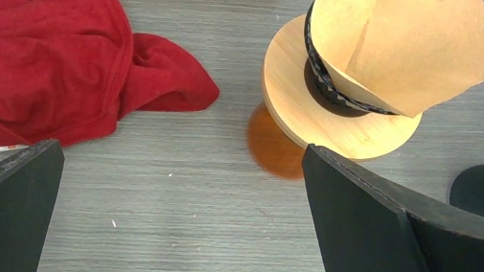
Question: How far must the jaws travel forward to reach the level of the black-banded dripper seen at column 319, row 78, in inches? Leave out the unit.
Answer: 3.5

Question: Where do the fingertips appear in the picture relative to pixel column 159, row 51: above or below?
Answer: below

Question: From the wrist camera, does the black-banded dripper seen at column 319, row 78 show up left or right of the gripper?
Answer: right

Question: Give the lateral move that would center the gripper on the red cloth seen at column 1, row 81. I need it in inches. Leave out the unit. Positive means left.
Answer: 6.4

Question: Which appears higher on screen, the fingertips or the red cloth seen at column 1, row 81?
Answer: the red cloth seen at column 1, row 81

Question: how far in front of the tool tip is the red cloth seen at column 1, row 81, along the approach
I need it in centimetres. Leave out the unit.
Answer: 16.7

